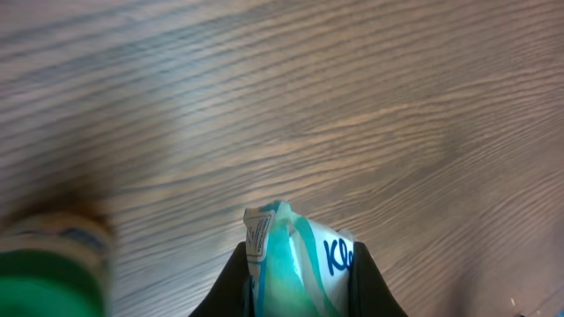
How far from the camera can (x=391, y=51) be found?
10.55 inches

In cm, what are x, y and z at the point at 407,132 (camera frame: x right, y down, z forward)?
(12.7, -2.7, 29.0)

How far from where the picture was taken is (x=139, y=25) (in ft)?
0.595

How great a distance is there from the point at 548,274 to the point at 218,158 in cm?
56.6

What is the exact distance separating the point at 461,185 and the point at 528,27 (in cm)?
21.7

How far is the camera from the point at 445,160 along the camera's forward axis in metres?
0.319

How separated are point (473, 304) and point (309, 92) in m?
0.369

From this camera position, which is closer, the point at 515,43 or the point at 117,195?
the point at 117,195

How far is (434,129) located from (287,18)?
0.644 ft

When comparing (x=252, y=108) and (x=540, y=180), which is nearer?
(x=252, y=108)

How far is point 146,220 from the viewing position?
0.197 meters

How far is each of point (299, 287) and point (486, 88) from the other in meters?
0.372

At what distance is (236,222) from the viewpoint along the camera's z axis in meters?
0.225

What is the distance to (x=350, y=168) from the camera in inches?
10.44

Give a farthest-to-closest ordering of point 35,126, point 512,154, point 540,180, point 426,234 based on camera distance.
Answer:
point 540,180, point 512,154, point 426,234, point 35,126

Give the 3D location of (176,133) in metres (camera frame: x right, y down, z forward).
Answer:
(-0.074, -0.018, 0.199)

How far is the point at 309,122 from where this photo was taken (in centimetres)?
24.1

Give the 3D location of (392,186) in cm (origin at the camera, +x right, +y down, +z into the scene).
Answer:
(11.1, 2.8, 29.0)

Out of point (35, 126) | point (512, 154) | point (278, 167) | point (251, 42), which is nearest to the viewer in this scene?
point (35, 126)

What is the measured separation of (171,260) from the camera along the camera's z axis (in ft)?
0.682

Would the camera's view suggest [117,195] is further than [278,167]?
No

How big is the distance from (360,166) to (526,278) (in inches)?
14.85

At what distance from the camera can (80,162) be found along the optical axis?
177 mm
